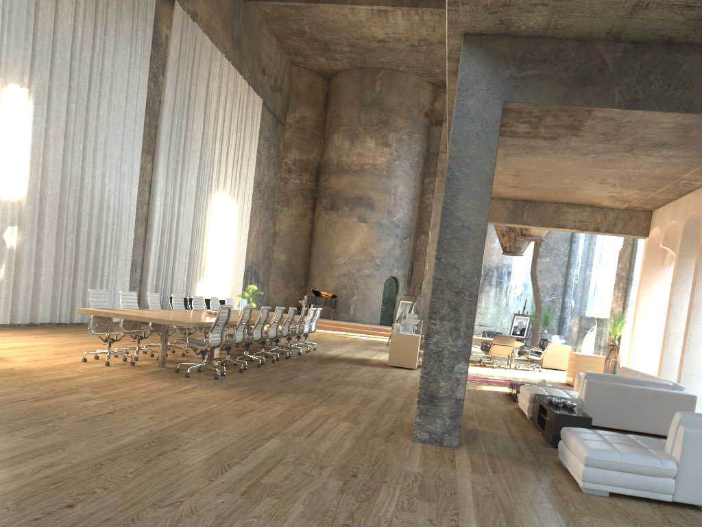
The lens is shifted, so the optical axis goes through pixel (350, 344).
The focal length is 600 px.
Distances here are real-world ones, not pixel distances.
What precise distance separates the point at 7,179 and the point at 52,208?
136cm

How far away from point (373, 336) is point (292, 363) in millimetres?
12699

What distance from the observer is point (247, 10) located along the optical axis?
2136cm

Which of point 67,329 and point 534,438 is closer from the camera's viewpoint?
point 534,438

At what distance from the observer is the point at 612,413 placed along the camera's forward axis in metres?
7.76

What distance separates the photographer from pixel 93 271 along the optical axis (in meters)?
14.0

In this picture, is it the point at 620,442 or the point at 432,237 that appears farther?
the point at 432,237

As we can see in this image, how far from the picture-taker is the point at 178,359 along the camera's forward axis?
991 centimetres

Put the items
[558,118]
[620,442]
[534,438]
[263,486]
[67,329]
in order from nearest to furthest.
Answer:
[263,486]
[620,442]
[558,118]
[534,438]
[67,329]

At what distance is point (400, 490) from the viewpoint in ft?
13.9

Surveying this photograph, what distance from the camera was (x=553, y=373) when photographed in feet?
52.4

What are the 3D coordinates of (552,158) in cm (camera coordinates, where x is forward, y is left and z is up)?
(940, -315, 291)

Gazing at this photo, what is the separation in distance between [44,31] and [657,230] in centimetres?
1265

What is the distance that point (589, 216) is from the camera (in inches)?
502

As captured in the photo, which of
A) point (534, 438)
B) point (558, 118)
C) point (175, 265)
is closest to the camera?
point (558, 118)

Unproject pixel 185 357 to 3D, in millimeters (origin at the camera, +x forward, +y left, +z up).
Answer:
(10289, 2827, -207)

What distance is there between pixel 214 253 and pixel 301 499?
18.1 meters

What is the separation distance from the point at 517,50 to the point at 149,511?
16.3 ft

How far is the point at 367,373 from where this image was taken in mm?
11000

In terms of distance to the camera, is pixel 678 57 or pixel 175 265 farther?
pixel 175 265

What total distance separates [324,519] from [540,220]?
10.9 m

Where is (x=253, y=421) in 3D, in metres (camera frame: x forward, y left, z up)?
(5.88, 0.95, -0.75)

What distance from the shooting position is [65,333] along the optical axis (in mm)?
11725
